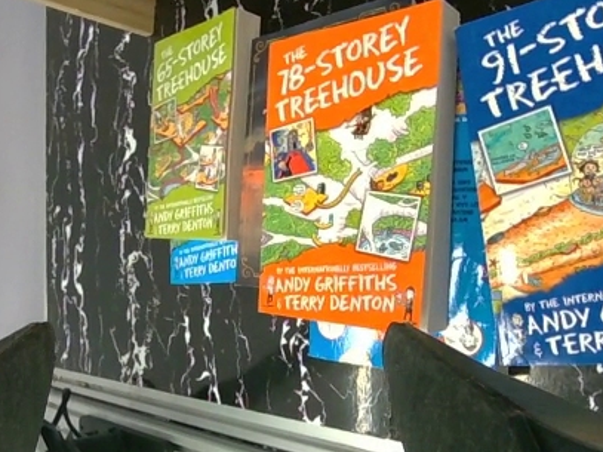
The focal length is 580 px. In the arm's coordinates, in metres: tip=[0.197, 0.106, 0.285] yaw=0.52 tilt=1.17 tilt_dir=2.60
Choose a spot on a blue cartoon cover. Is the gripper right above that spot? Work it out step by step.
Blue cartoon cover: at (578, 76)
Spot straight below the gripper: (560, 312)
Gap right in the picture ≈ 0.015 m
Gap up in the picture ≈ 0.123 m
Picture right, in the arm's axes = (cos(yaw), sin(yaw)) = (cos(0.52), sin(0.52)) = (0.868, 0.497)
Picture up, in the arm's axes = (-sin(yaw), cos(yaw)) = (-0.497, 0.868)
Move = gap right * picture right + gap up * picture up = 0.015 * (0.868, 0.497) + 0.123 * (-0.497, 0.868) = (-0.048, 0.114) m
Target = tip + move = (0.197, 0.106) + (-0.048, 0.114) = (0.149, 0.220) m
Length of the move = sqrt((-0.048)^2 + 0.114^2) = 0.124 m
Lined up (within 0.02 m)? 0.124 >= 0.02, so no
